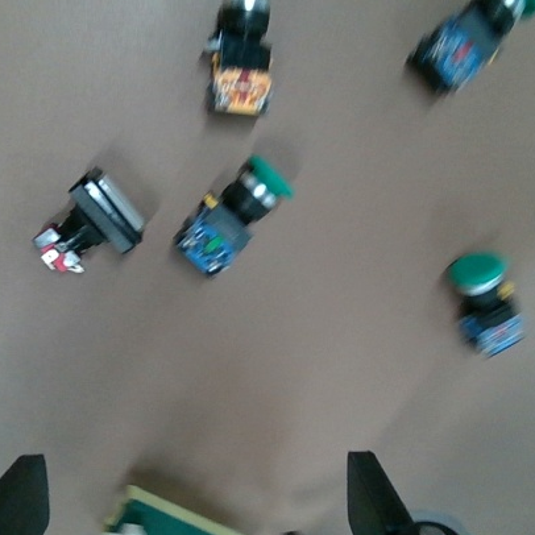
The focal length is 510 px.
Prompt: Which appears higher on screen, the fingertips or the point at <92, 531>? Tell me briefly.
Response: The fingertips are higher in the camera image.

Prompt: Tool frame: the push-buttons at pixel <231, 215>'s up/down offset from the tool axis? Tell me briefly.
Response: Jog 3.1 inches up.

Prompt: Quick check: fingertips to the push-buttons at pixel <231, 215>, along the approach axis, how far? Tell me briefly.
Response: 6.5 inches or so.

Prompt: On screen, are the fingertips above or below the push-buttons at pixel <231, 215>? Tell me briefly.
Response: In the picture, the fingertips are below the push-buttons at pixel <231, 215>.

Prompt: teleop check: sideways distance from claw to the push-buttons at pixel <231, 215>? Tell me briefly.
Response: About 0.5 inches to the right, I think.

